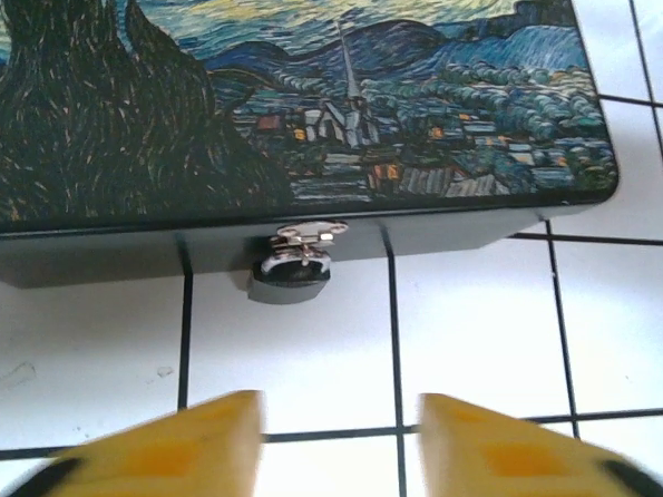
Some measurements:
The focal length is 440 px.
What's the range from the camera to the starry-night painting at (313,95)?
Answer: 14.1 cm
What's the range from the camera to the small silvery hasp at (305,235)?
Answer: 14.6 cm
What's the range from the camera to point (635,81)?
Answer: 30.4 cm
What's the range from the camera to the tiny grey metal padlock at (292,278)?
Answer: 17.3 cm
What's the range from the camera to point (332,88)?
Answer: 14.4 cm
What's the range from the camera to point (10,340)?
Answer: 17.9 cm
